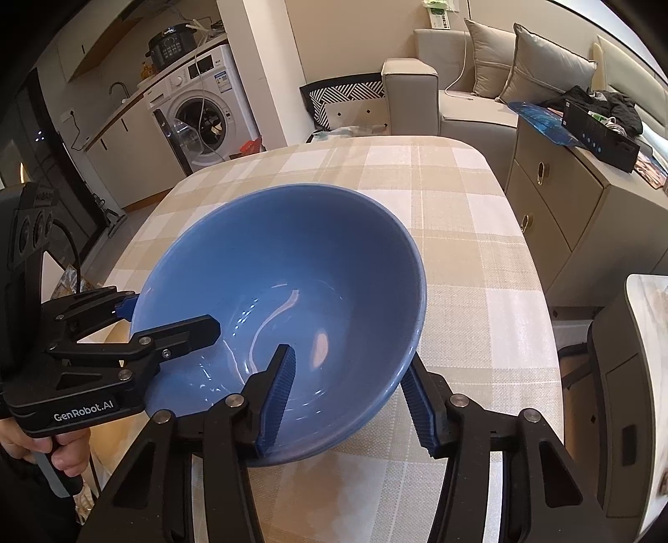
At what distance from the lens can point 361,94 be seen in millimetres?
1263

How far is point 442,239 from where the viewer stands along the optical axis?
253mm

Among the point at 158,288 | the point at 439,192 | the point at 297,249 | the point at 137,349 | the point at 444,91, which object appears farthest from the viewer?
the point at 444,91

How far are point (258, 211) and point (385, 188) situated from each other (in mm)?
204

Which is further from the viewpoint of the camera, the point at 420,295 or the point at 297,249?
the point at 297,249

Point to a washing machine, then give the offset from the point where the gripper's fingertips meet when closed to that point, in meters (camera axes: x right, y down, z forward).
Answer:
(199, 112), offset (-0.760, -0.944, 0.791)

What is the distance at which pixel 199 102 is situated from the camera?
870 millimetres

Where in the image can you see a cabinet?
(559, 184)

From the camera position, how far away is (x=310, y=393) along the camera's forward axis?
15.6 cm

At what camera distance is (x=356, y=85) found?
1209 millimetres

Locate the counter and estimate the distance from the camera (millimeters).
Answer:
[468, 233], 252 millimeters

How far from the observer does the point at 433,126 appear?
75.1 cm

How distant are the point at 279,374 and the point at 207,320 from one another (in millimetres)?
66

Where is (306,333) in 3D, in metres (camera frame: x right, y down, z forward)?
(-0.029, 0.033, 0.182)

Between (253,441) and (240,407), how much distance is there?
14mm

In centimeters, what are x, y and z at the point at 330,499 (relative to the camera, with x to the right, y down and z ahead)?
(-1.2, 14.8, 13.4)

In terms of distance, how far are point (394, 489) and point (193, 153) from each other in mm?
1397

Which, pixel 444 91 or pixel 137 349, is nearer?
pixel 137 349

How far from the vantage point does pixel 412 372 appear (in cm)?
9.3

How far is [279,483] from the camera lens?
0.144 metres

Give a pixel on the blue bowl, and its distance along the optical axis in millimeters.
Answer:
(292, 258), 191 millimeters

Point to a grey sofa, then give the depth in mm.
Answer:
(463, 95), 873 mm
